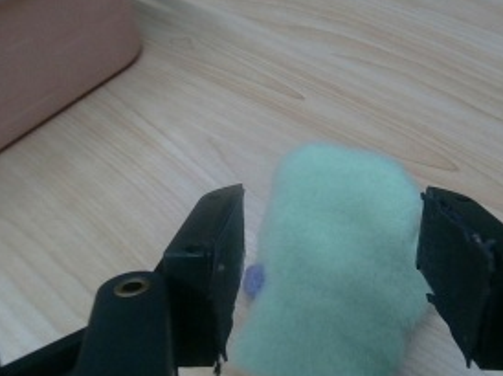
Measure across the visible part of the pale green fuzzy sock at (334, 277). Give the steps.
Physical size ≈ 6.9 cm
Edge pixels: (259, 257), (424, 302)
Size in the image = √((424 − 259)² + (302 − 257)²) = 171 px
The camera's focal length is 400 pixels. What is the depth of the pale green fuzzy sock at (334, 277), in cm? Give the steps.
Depth = focal length × physical size / size in the image = 400 × 6.9 / 171 = 16.1 cm
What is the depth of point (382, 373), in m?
0.141
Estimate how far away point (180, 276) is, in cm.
7.3
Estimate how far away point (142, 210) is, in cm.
20.1
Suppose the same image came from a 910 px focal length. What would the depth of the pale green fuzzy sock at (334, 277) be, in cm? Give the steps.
Depth = focal length × physical size / size in the image = 910 × 6.9 / 171 = 36.7 cm
